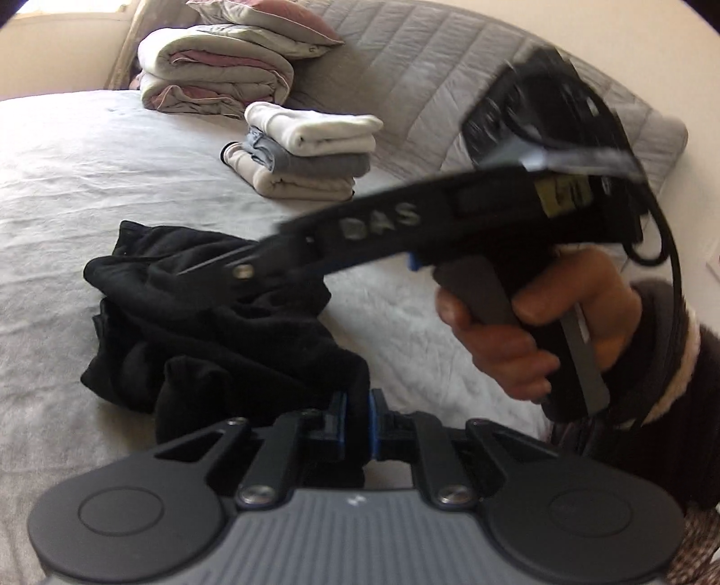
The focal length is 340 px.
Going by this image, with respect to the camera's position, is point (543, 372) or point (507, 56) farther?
point (507, 56)

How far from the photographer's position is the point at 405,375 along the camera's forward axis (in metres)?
0.283

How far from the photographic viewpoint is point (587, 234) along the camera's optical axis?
0.392ft

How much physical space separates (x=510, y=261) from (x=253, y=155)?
0.474m

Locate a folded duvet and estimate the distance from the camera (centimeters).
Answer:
(215,71), 77.5 centimeters

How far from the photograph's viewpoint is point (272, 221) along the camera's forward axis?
1.371 feet

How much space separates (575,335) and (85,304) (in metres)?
0.320

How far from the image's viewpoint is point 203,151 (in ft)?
1.797

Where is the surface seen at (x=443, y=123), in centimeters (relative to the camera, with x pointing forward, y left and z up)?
(81.2, -24.8, 54.5)

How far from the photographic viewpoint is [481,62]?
72.8cm

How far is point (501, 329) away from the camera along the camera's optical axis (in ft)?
0.497

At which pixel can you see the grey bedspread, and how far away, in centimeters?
(89,180), 32.3 centimeters

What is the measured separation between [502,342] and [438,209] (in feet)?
0.283

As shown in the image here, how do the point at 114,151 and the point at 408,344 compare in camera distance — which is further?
the point at 114,151

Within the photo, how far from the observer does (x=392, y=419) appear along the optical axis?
106mm

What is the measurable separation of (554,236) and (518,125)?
51 mm

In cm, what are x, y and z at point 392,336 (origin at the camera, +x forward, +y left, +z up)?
(32.1, -3.6, -1.9)

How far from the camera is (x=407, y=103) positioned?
2.819 feet

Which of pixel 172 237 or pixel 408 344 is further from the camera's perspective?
pixel 408 344
